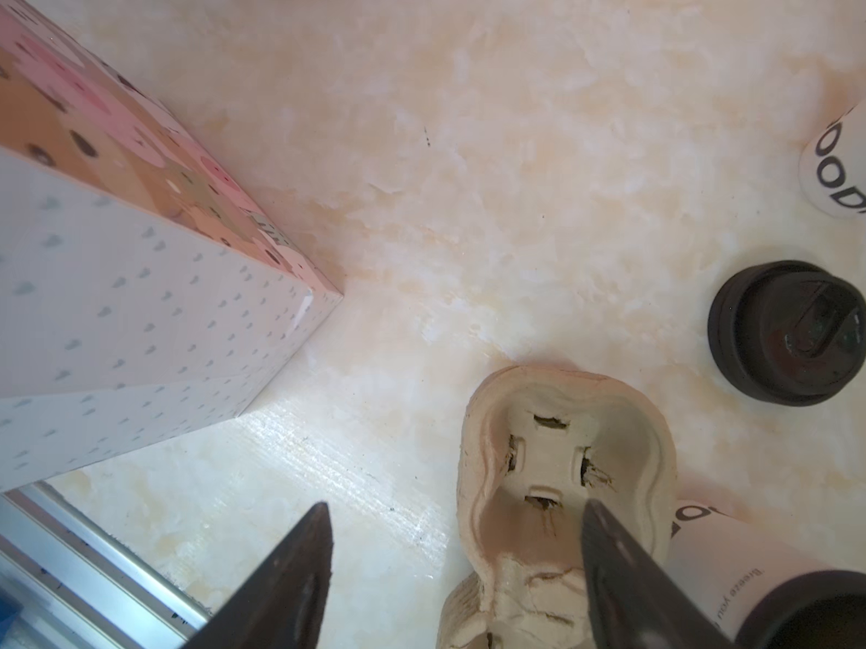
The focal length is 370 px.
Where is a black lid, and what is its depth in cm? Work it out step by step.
Location: (786, 314)
Endpoints: (788, 261), (788, 404)
Apparent size = 404 - 261 = 143 px
True size: about 8.8 cm
Distance = focal length * true size / apparent size = 370 * 8.8 / 143 = 22.8 cm
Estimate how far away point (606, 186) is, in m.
0.267
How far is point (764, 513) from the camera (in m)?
0.248
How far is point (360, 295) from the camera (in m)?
0.267
